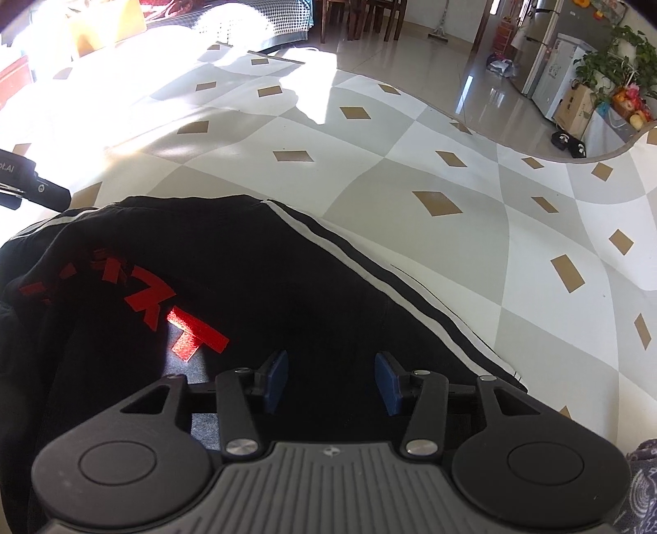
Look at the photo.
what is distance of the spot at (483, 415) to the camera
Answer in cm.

Roughly 6.7 cm from the viewpoint.

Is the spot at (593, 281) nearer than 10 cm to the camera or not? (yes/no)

no

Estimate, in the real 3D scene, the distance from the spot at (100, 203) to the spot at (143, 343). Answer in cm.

About 19.3 cm.

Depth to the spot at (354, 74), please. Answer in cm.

The spot at (354, 74) sits about 56.0 cm away.

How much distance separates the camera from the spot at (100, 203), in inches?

9.6 in from the camera.

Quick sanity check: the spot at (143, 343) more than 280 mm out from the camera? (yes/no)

no

